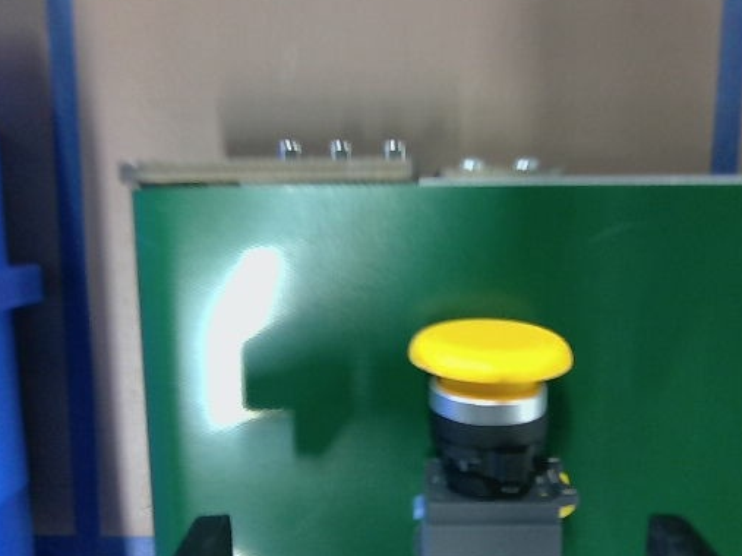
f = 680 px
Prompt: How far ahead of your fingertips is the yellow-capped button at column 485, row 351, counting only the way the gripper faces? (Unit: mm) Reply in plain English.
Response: The fingertips would come level with the yellow-capped button at column 485, row 351 after a forward move of 18 millimetres.

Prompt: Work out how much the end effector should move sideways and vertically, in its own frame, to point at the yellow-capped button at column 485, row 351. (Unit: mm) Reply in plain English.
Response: The alignment correction needed for the yellow-capped button at column 485, row 351 in gripper coordinates is 11 millimetres right and 39 millimetres up.

